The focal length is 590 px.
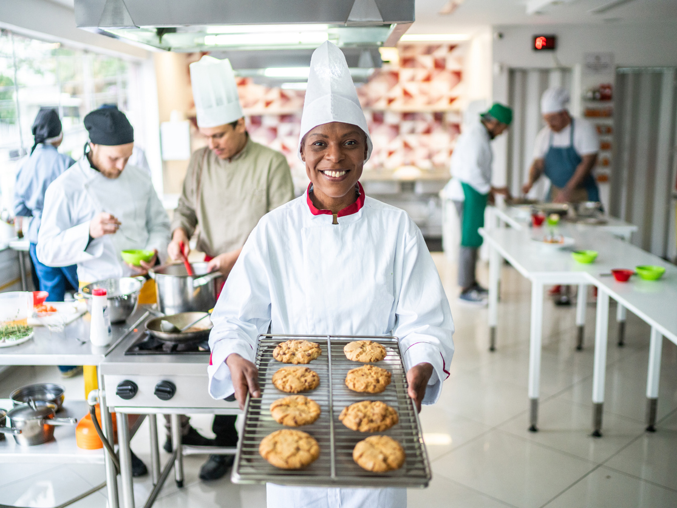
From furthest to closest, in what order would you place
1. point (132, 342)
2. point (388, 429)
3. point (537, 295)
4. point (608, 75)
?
point (608, 75), point (537, 295), point (132, 342), point (388, 429)

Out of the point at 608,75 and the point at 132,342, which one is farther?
the point at 608,75

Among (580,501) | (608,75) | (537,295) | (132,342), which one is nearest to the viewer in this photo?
(132,342)

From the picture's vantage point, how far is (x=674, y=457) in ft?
9.25

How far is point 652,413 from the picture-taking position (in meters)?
3.03

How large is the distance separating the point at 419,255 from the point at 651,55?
614 cm

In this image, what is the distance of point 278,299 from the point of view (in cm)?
154

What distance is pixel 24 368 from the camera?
4009 millimetres

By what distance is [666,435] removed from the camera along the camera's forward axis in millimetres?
3020

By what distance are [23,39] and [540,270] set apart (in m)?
4.03

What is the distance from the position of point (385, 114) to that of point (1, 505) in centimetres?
640

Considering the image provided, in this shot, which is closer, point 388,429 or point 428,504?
point 388,429

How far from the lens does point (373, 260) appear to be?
1.53 m

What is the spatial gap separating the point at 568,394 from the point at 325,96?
2.78m

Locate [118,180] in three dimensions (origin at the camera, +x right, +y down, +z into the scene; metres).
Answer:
(-1.01, -0.34, 2.72)

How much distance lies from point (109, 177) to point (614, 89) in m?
5.68

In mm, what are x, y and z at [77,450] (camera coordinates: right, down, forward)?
(-922, 693, 2088)

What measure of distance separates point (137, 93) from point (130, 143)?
4.47 m

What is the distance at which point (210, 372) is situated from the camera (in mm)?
1416

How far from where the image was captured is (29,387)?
239cm

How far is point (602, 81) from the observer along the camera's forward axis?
633cm

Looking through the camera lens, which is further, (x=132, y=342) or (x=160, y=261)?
(x=160, y=261)

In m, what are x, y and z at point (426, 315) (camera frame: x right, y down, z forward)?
(0.22, 0.16, 1.50)
